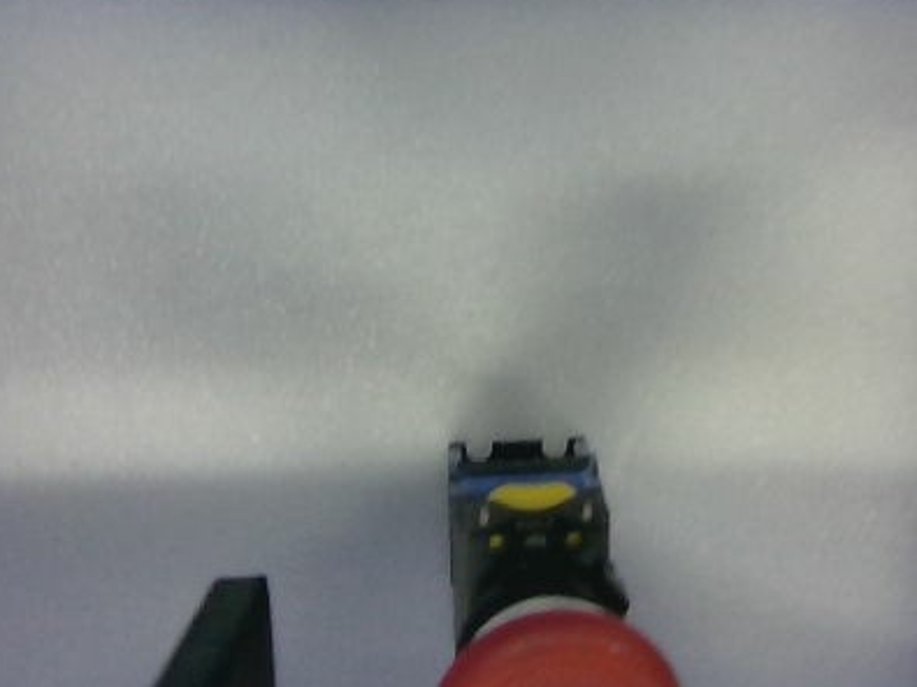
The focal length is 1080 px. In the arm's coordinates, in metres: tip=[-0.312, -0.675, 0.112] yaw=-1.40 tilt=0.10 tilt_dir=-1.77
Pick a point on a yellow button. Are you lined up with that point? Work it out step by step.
Yellow button: at (546, 495)
Going straight down, the gripper lands at: (559, 492)
Offset right in the picture ≈ -0.002 m
Offset up in the picture ≈ -0.001 m
Picture right, in the arm's axes = (cos(yaw), sin(yaw)) = (cos(-1.40), sin(-1.40)) = (0.170, -0.985)
Picture up, in the arm's axes = (-sin(yaw), cos(yaw)) = (0.985, 0.170)
Move = offset right × picture right + offset up × picture up = -0.002 × (0.170, -0.985) + (-0.001) × (0.985, 0.170) = (-0.001, 0.002) m
Goal = tip + move = (-0.312, -0.675) + (-0.001, 0.002) = (-0.313, -0.673) m
Distance to move = √((-0.001)² + 0.002²) = 0.002 m
Lined up (within 0.02 m)? 0.002 < 0.02, so yes
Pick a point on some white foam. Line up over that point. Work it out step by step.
White foam: at (161, 265)
Going straight down, the gripper lands at: (559, 492)
Offset right in the picture ≈ -0.077 m
Offset up in the picture ≈ 0.038 m
Picture right, in the arm's axes = (cos(yaw), sin(yaw)) = (cos(-1.40), sin(-1.40)) = (0.170, -0.985)
Picture up, in the arm's axes = (-sin(yaw), cos(yaw)) = (0.985, 0.170)
Move = offset right × picture right + offset up × picture up = -0.077 × (0.170, -0.985) + 0.038 × (0.985, 0.170) = (0.024, 0.082) m
Goal = tip + move = (-0.312, -0.675) + (0.024, 0.082) = (-0.288, -0.593) m
Distance to move = √(0.024² + 0.082²) = 0.085 m
Lined up before moving (within 0.02 m)? 0.085 ≥ 0.02, so no
